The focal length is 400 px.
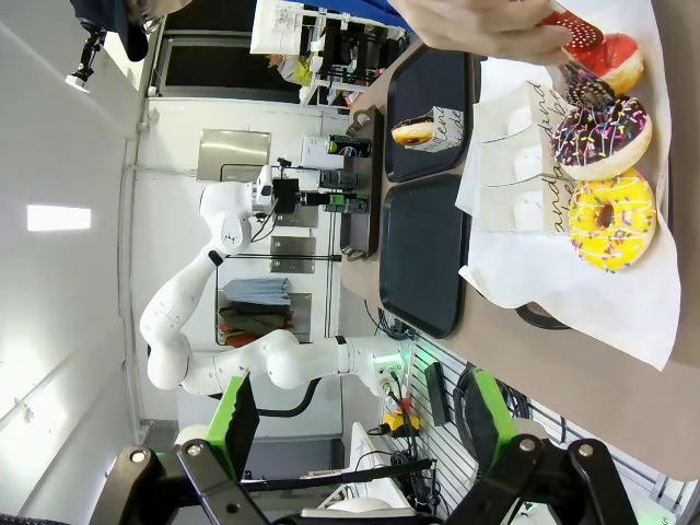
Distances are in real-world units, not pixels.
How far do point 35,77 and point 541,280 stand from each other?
3182mm

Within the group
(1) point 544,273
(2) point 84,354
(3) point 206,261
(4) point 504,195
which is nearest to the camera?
(1) point 544,273

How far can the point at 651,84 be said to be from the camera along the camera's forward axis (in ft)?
0.78

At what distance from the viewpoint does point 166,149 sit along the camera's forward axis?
168.93 inches

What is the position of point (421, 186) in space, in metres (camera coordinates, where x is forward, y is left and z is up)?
(0.717, -0.132, 0.156)

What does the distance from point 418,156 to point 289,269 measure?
13.698 feet

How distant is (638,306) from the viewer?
0.869 ft

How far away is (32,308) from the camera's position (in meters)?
2.13

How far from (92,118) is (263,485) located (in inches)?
143.89

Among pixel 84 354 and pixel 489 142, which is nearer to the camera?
pixel 489 142

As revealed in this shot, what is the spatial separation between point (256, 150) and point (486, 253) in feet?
14.96

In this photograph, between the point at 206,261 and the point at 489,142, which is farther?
the point at 206,261

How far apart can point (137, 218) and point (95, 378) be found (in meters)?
2.02

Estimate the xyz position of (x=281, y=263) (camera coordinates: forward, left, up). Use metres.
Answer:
(4.777, 0.843, 0.089)

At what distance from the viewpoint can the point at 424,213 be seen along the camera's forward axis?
707 millimetres

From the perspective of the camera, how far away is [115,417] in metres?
3.40

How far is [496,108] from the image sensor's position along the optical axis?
445 millimetres

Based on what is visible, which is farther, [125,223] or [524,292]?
[125,223]

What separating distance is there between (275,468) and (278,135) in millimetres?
4200

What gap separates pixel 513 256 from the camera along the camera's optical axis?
17.09 inches

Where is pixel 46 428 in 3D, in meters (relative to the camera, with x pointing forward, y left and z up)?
(2.085, 2.199, -1.141)

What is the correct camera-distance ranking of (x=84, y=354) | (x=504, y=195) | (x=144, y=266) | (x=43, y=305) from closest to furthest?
(x=504, y=195) < (x=43, y=305) < (x=84, y=354) < (x=144, y=266)

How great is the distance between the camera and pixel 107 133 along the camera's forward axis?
3.32 meters
